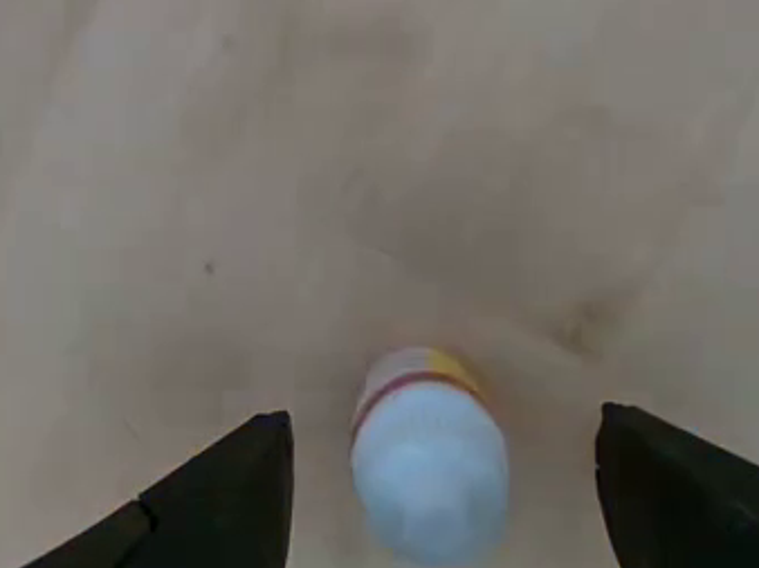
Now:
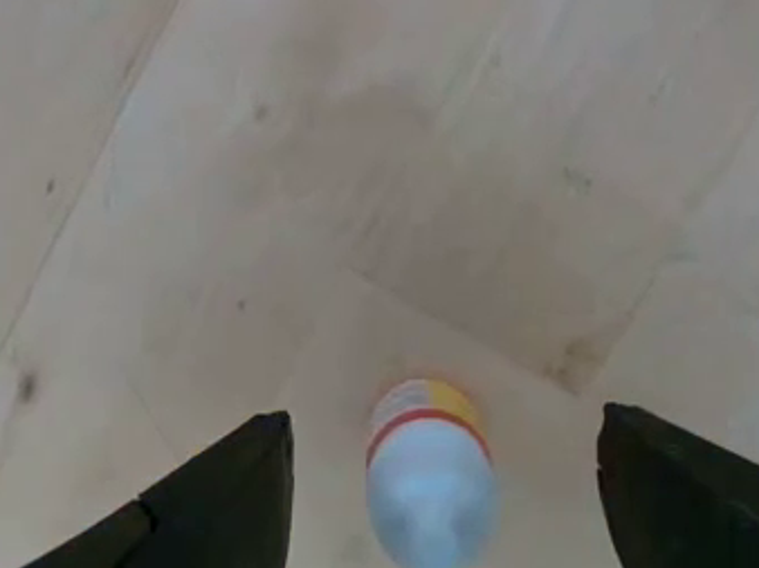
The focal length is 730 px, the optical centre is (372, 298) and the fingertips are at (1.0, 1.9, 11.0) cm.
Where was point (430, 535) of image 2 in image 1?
[430, 515]
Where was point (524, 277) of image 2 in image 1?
[528, 230]
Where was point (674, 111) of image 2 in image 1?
[687, 42]
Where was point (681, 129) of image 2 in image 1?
[695, 62]
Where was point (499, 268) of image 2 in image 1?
[499, 220]
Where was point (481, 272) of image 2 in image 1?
[480, 226]
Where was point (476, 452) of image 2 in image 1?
[483, 422]
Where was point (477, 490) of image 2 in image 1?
[484, 466]
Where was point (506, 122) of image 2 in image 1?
[501, 57]
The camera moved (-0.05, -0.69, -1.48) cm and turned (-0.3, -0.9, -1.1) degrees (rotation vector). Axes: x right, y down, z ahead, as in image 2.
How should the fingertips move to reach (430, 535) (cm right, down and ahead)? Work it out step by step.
In image 1: (430, 515)
Lens distortion: small
Without the rotation = (430, 515) rotated by (0.3, 0.9, 1.1) degrees = (437, 512)
Parallax in y = 512 - 535 = -23 px
Pixels from centre = 512 - 298 = 214 px
Depth = (focal length × move down - pixels from centre × move ahead) / parallax = (730 × (-0.69) - 214 × (-1.48)) / (-23) = (-503.7 - (-316.72)) / (-23) = -186.98 / (-23) = 8.1 cm
Right of the camera = (x - centre x) × depth / focal length = (430 - 372) × 8.1 / 730 = 0.6 cm
Down from the camera = (y - centre y) × depth / focal length = (535 - 298) × 8.1 / 730 = 2.6 cm
Offset = (right, down, depth) - fingertips = (0.6, 2.6, 8.1) - (1.0, 1.9, 11.0) = (-0.4, 0.7, -2.9) cm
Would the fingertips close on that exact spot? maybe
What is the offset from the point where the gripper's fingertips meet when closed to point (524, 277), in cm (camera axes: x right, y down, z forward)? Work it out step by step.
In image 1: (528, 230)
Lens distortion: small
Without the rotation = (528, 230) rotated by (0.3, 0.9, 1.1) degrees = (541, 229)
Parallax in y = 229 - 277 = -48 px
Pixels from centre = 229 - 298 = -69 px
Depth = (focal length × move down - pixels from centre × move ahead) / parallax = (730 × (-0.69) - (-69) × (-1.48)) / (-48) = (-503.7 - 102.12) / (-48) = -605.82 / (-48) = 12.6 cm
Right of the camera = (x - centre x) × depth / focal length = (524 - 372) × 12.6 / 730 = 2.6 cm
Down from the camera = (y - centre y) × depth / focal length = (277 - 298) × 12.6 / 730 = -0.4 cm
Offset = (right, down, depth) - fingertips = (2.6, -0.4, 12.6) - (1.0, 1.9, 11.0) = (1.6, -2.3, 1.6) cm
Would the fingertips close on that exact spot? no
